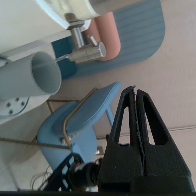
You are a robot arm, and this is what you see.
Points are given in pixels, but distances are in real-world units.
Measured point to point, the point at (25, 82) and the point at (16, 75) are 20 mm apart.
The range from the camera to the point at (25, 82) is 322 mm.
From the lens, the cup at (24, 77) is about 318 mm away.
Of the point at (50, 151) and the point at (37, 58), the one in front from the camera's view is the point at (37, 58).
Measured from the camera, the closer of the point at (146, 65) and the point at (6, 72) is the point at (6, 72).
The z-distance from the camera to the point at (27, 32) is 286 mm.
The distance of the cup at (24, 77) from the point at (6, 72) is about 45 mm.
